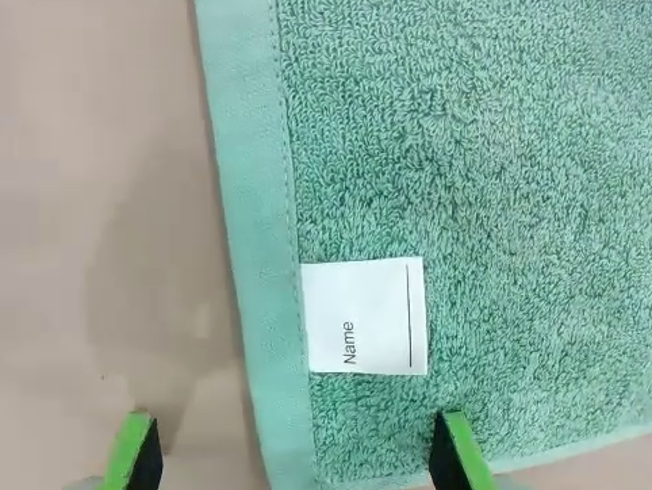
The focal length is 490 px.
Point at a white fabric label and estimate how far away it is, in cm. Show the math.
Location: (365, 321)
Edges: (305, 323), (426, 315)
Size in pixels = sqrt((426 - 305)^2 + (323 - 315)^2) = 121 px
Real size ≈ 3.3 cm
Distance = focal length * real size / size in pixels = 490 * 3.3 / 121 = 13.4 cm
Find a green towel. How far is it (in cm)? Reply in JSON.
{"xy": [495, 122], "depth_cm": 11.2}
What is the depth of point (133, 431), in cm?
12.3
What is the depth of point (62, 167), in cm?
11.6
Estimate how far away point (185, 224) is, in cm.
12.2
